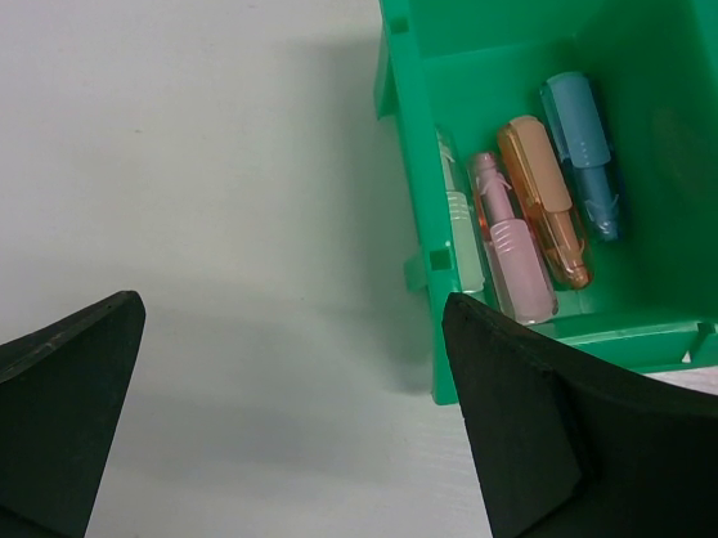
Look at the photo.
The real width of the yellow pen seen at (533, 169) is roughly 2 cm.
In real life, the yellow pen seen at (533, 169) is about 8 cm long.
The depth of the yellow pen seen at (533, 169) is 23 cm.
